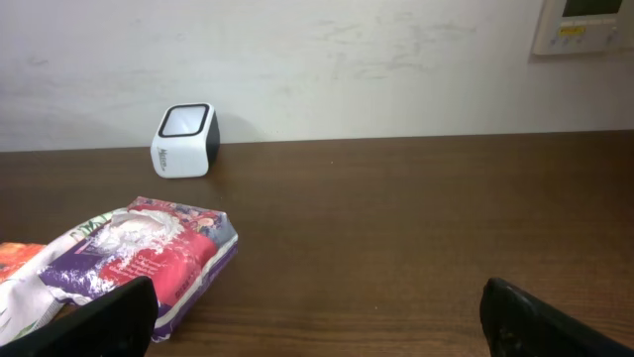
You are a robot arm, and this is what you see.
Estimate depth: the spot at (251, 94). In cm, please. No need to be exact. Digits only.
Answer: 60
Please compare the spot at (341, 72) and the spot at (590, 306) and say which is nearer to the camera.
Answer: spot at (590, 306)
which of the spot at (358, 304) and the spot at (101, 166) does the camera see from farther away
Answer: spot at (101, 166)
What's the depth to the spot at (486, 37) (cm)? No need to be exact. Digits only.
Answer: 53
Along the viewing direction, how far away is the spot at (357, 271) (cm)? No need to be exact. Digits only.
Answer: 33
